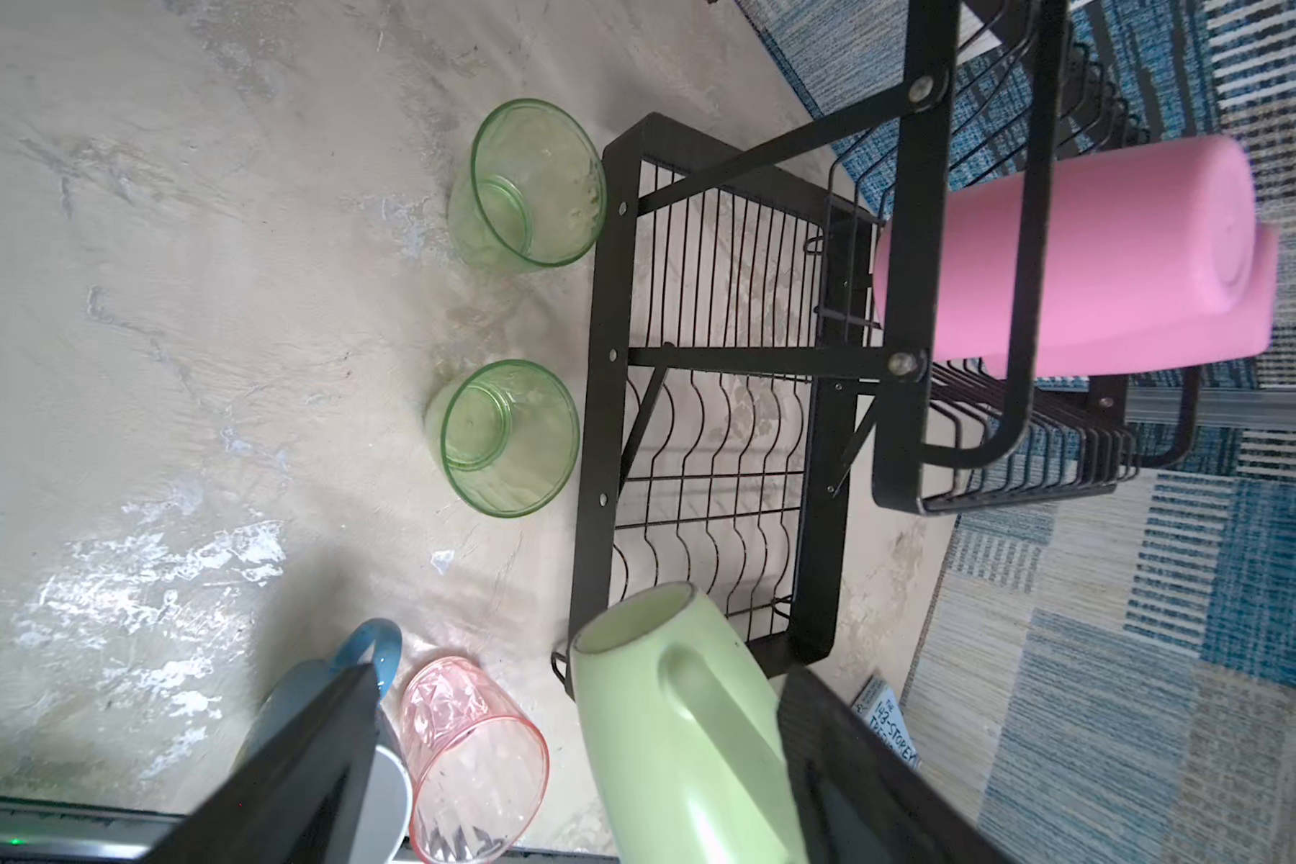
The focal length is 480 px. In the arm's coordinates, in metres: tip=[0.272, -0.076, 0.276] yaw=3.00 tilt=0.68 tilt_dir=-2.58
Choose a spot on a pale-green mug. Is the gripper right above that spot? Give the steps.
Pale-green mug: pixel (674, 691)
Where the gripper would land: (372, 486)
Error right in the image ≈ 0.060 m
Error up in the image ≈ -0.037 m
Image right, in the arm's axes = (cos(yaw), sin(yaw)) = (cos(3.00), sin(3.00)) = (-0.990, 0.141)
Image up, in the arm's axes = (-sin(yaw), cos(yaw)) = (-0.141, -0.990)
Move = error right · image right + error up · image up = 0.060 · (-0.990, 0.141) + (-0.037) · (-0.141, -0.990) = (-0.054, 0.045) m
Target = tip + move = (0.272, -0.076) + (-0.054, 0.045) = (0.218, -0.031) m
Distance to move = √((-0.054)² + 0.045²) = 0.070 m
Lined up (within 0.02 m)? 0.070 ≥ 0.02, so no
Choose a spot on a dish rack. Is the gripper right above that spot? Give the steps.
Dish rack: pixel (760, 319)
Where the gripper would land: (372, 486)
Error right in the image ≈ 0.355 m
Error up in the image ≈ 0.126 m
Image right, in the arm's axes = (cos(yaw), sin(yaw)) = (cos(3.00), sin(3.00)) = (-0.990, 0.141)
Image up, in the arm's axes = (-sin(yaw), cos(yaw)) = (-0.141, -0.990)
Move = error right · image right + error up · image up = 0.355 · (-0.990, 0.141) + 0.126 · (-0.141, -0.990) = (-0.369, -0.075) m
Target = tip + move = (0.272, -0.076) + (-0.369, -0.075) = (-0.097, -0.151) m
Distance to move = √((-0.369)² + (-0.075)²) = 0.377 m
Lined up (within 0.02 m)? 0.377 ≥ 0.02, so no
